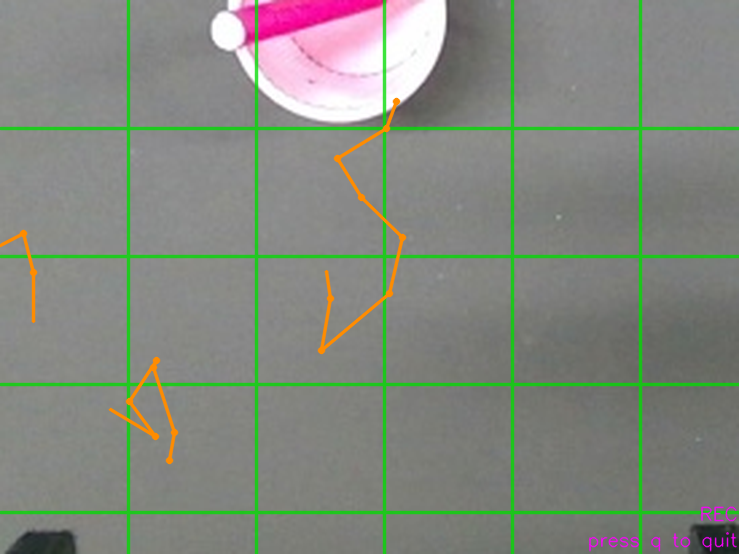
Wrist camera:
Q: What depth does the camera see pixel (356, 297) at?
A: 57.0 centimeters
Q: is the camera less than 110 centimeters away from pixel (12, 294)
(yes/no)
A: yes
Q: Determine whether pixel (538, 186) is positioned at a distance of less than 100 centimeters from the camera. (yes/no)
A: yes
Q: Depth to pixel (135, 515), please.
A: 62.5 centimeters
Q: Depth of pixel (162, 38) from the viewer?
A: 53.3 centimeters
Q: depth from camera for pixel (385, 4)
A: 47.5 centimeters
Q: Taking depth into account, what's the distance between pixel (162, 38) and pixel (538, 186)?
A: 20.8 centimeters
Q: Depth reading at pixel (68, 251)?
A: 57.5 centimeters
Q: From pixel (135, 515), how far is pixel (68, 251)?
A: 16.1 centimeters
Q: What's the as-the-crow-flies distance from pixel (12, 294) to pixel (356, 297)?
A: 18.8 centimeters
